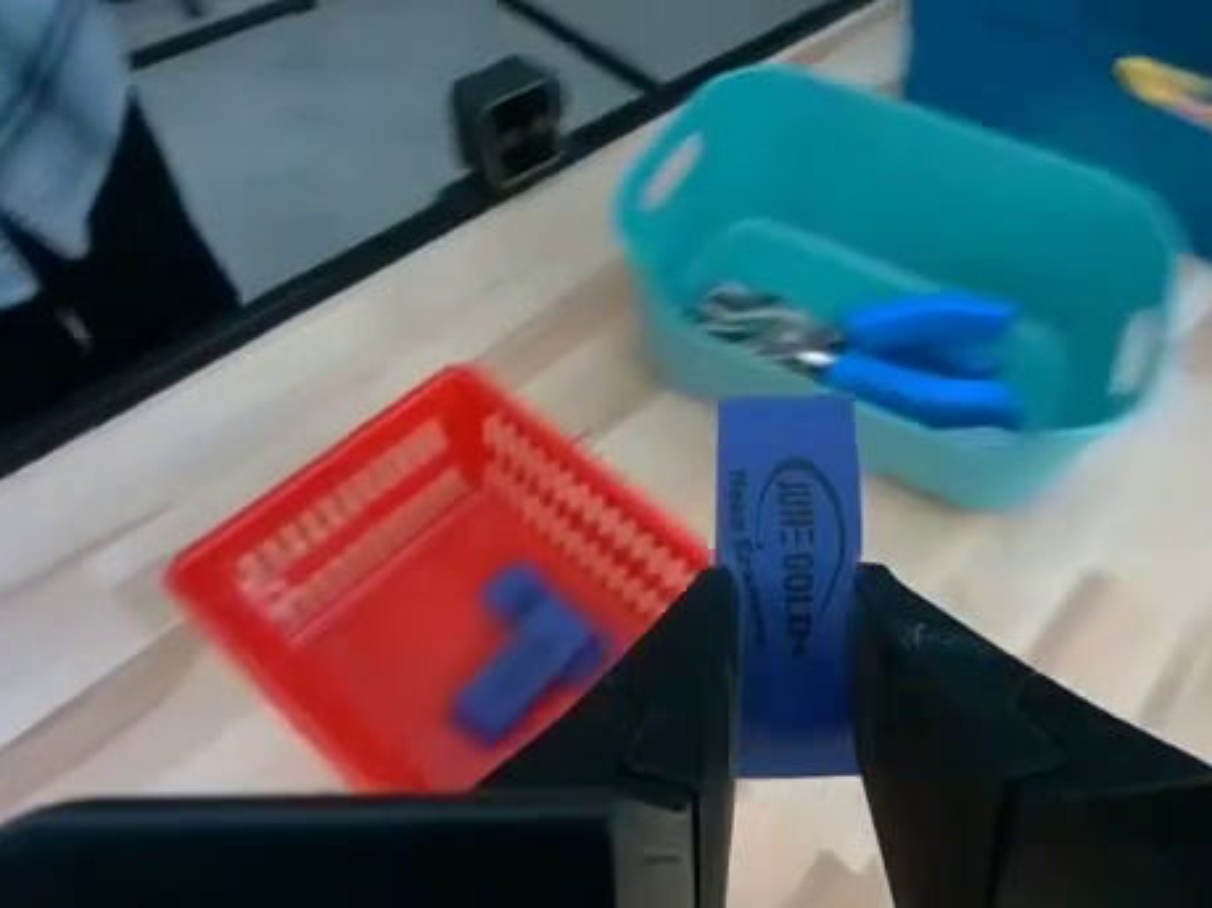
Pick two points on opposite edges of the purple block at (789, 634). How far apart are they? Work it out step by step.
Physical size ≈ 4.8 cm
Endpoints: (789, 397), (789, 777)
Size in the image = 777 − 397 = 380 px
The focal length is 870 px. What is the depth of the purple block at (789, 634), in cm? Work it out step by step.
Depth = focal length × physical size / size in the image = 870 × 4.8 / 380 = 11.0 cm
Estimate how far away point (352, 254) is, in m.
0.400
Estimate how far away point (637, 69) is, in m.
1.963
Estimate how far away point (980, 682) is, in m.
0.075
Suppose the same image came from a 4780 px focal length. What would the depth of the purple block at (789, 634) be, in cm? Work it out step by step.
Depth = focal length × physical size / size in the image = 4780 × 4.8 / 380 = 60.4 cm
